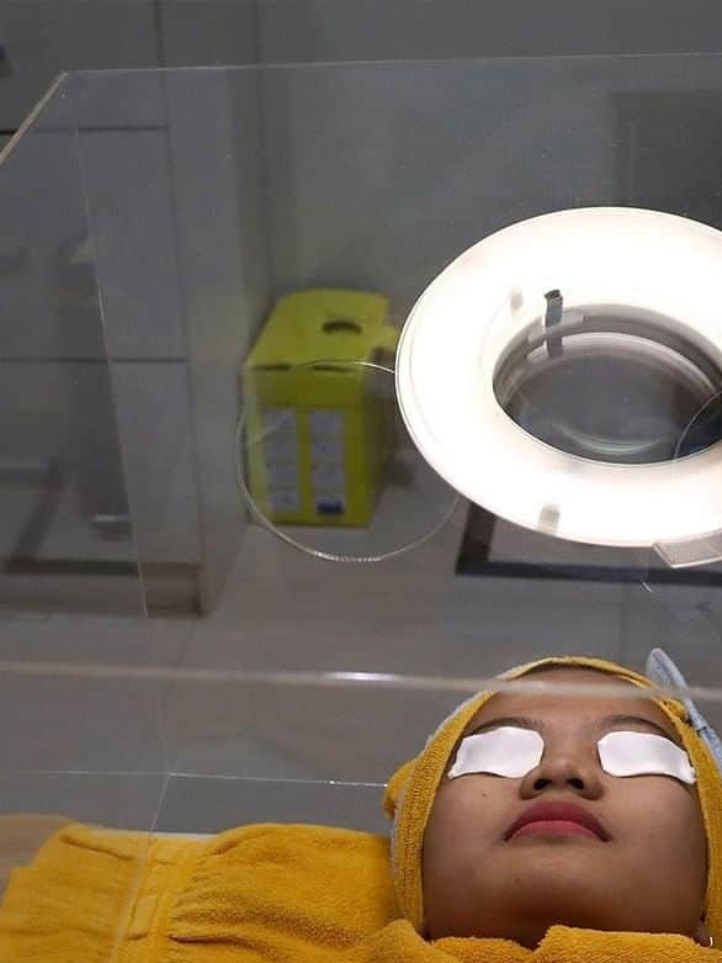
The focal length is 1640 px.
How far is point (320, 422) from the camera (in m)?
1.242
